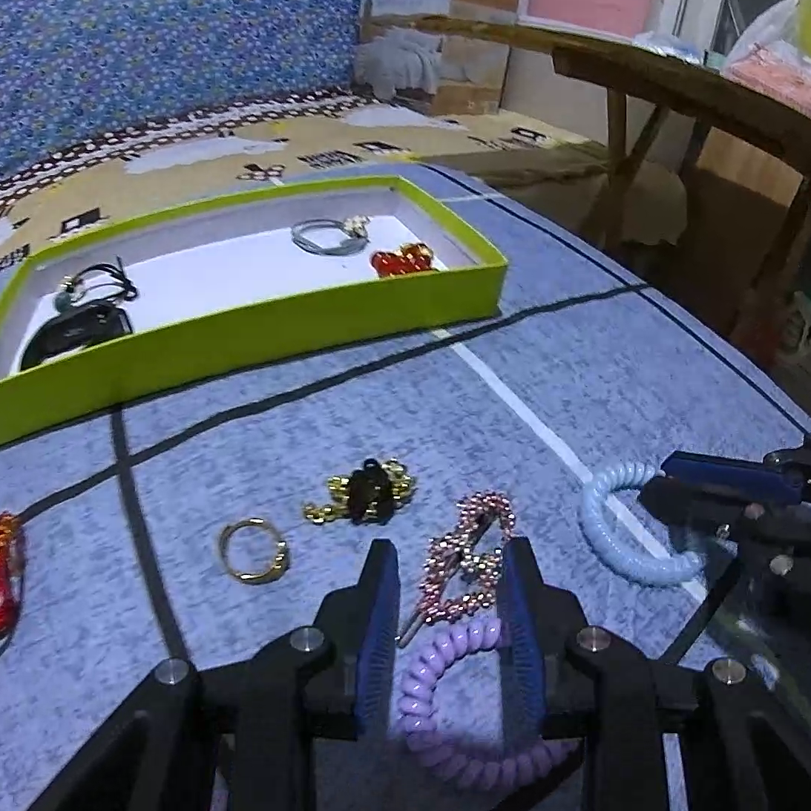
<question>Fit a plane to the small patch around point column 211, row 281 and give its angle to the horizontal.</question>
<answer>Approximately 1°</answer>
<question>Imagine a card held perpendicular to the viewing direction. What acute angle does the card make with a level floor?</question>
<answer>Approximately 45°</answer>
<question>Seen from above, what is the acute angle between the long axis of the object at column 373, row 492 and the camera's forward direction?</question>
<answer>Approximately 68°</answer>
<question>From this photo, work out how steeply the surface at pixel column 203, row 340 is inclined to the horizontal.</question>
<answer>Approximately 89°</answer>
